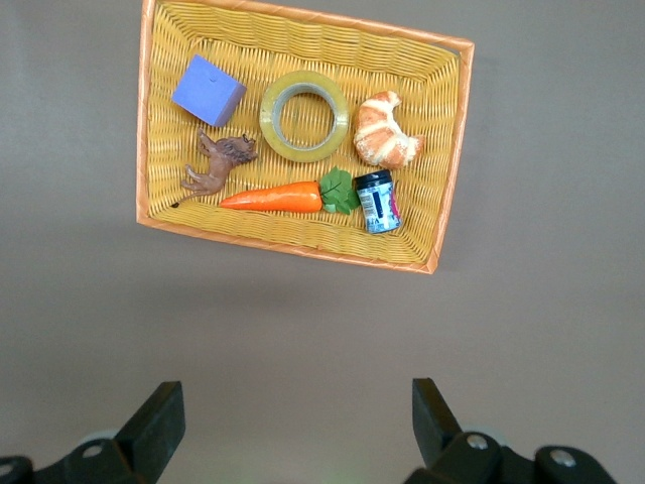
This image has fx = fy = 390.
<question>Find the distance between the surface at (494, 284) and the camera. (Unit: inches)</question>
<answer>Approximately 22.1in.</answer>
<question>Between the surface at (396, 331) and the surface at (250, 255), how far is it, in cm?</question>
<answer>About 24.1cm.</answer>
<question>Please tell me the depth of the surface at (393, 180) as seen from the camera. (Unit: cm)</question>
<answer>Roughly 53.2cm from the viewpoint.</answer>
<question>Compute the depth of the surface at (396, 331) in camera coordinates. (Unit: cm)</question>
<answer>57.5cm or so.</answer>
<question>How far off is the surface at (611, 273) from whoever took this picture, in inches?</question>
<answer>Around 21.8in.</answer>
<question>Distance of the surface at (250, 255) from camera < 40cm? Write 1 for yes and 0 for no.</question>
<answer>0</answer>
